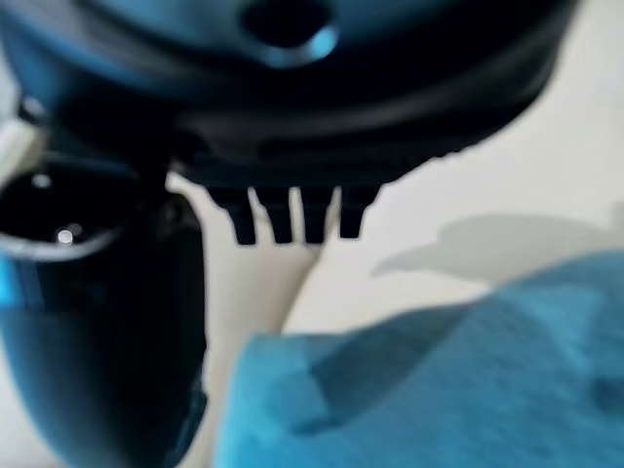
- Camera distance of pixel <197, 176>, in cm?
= 7
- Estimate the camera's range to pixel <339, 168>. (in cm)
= 7
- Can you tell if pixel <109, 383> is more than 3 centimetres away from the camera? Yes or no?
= Yes.
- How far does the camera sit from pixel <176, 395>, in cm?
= 8
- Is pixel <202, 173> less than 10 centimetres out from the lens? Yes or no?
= Yes.
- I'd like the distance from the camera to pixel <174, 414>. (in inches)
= 3
